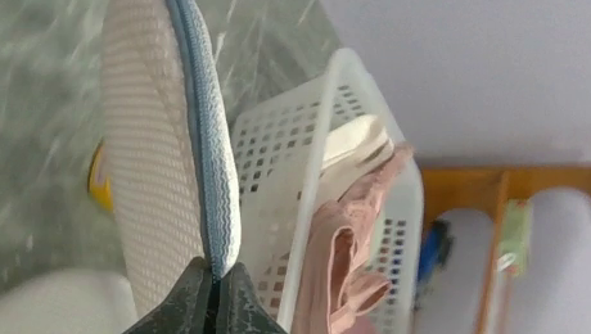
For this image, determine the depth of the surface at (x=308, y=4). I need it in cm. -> 61 cm
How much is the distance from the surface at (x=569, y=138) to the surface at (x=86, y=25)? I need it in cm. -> 68 cm
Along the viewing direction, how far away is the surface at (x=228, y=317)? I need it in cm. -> 10 cm
